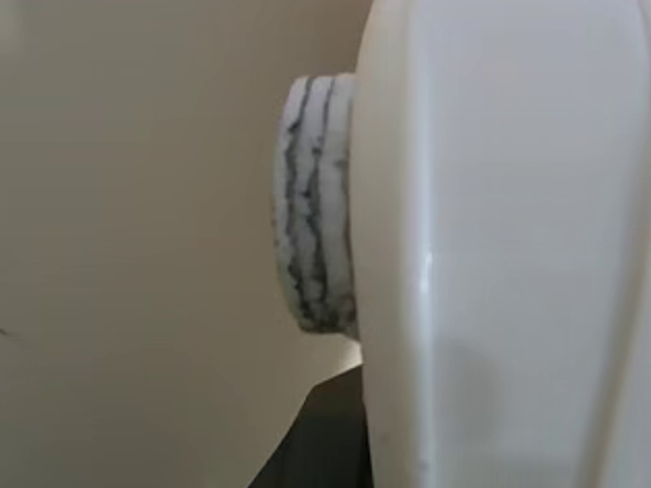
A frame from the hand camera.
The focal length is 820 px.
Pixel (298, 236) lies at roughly 6 cm from the camera.
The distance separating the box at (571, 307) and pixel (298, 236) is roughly 2 cm.
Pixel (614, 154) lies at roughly 5 cm from the camera.
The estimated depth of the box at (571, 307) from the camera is 5 cm.
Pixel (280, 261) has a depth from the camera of 6 cm.
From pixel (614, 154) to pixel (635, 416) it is 2 cm.
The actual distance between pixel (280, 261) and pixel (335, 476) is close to 2 cm.
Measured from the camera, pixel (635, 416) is 5 cm away.
